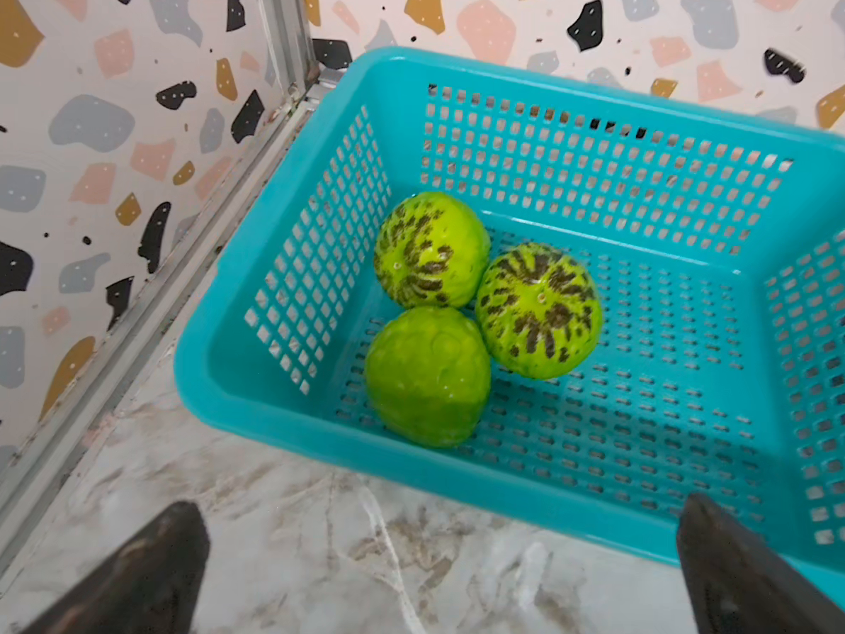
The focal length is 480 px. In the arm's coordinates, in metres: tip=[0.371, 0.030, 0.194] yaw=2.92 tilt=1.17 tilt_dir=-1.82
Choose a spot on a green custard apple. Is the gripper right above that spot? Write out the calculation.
Green custard apple: at (541, 318)
Going straight down, the gripper lands at: (413, 616)
Offset right in the image ~ 0.062 m
Offset up in the image ~ 0.119 m
Image right, in the arm's axes = (cos(yaw), sin(yaw)) = (cos(2.92), sin(2.92)) = (-0.976, 0.220)
Image up, in the arm's axes = (-sin(yaw), cos(yaw)) = (-0.220, -0.976)
Move = offset right * image right + offset up * image up = 0.062 * (-0.976, 0.220) + 0.119 * (-0.220, -0.976) = (-0.087, -0.103) m
New position = tip + move = (0.371, 0.030) + (-0.087, -0.103) = (0.284, -0.073) m
Distance to move = sqrt((-0.087)**2 + (-0.103)**2) = 0.135 m
Lined up (within 0.02 m)? 0.135 >= 0.02, so no
